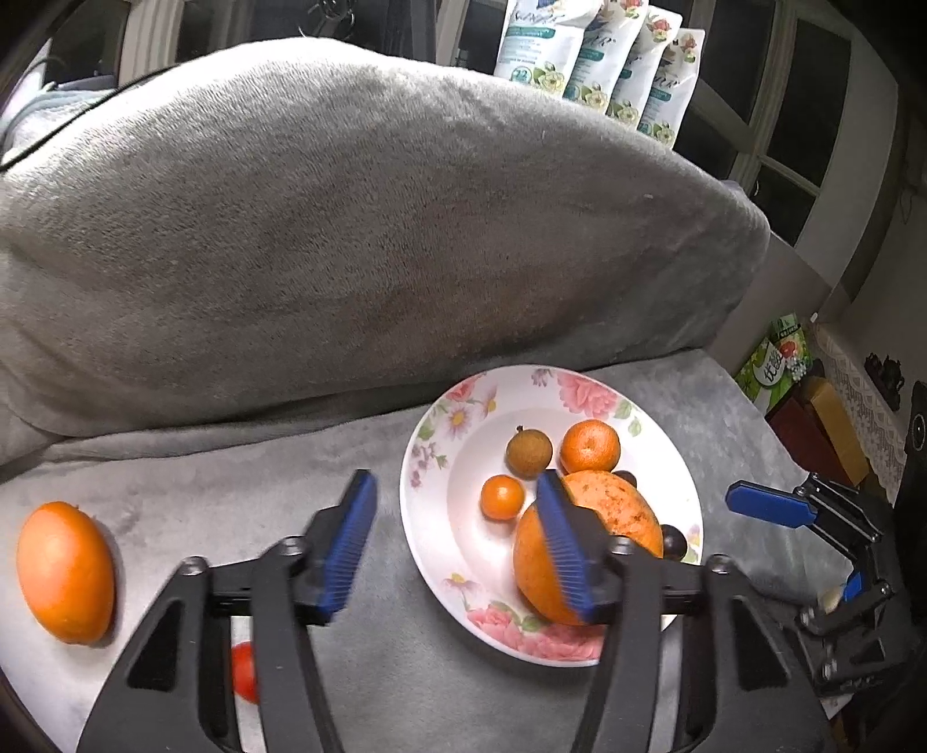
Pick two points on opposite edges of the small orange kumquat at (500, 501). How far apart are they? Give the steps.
Actual span ≈ 2.4 cm
Edges: (496, 522), (507, 475)
Apparent span = √((507 - 496)² + (522 - 475)²) = 48 px
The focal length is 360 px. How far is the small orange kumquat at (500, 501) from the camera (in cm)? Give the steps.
Distance from the camera = focal length · actual span / apparent span = 360 · 2.4 / 48 = 18.0 cm
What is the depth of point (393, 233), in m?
0.130
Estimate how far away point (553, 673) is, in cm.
12.7
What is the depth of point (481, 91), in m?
0.110
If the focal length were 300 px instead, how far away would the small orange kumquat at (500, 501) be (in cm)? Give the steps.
Distance from the camera = focal length · actual span / apparent span = 300 · 2.4 / 48 = 15.0 cm
